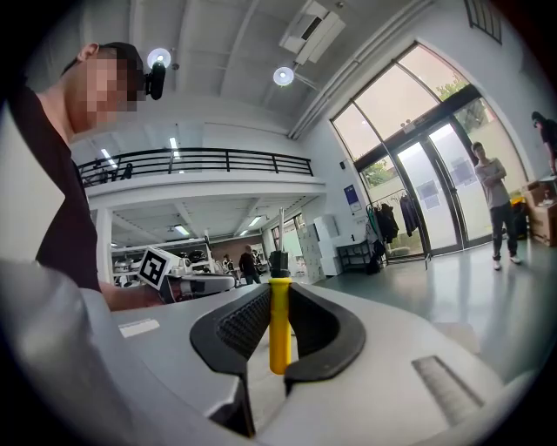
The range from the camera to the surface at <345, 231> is 3.27 meters.
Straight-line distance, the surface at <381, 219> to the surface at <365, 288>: 1.40 meters.
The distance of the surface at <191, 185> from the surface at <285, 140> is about 3.35 meters.
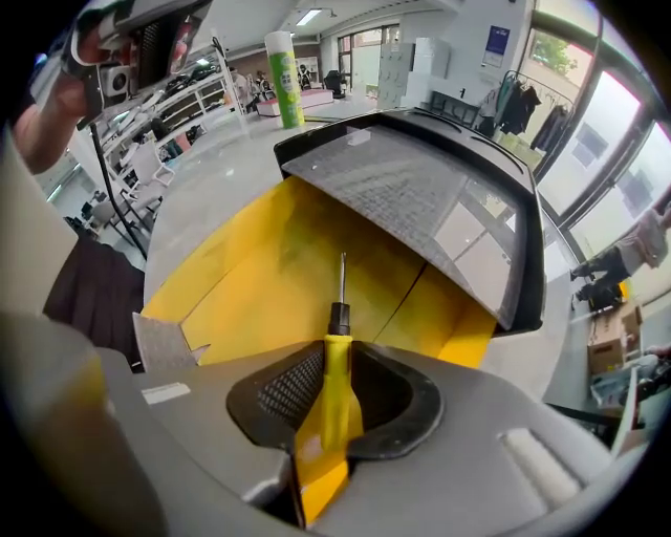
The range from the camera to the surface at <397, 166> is 0.12 meters.
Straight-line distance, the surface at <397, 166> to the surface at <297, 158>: 0.09 meters.
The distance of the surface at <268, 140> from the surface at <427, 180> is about 0.37 meters.
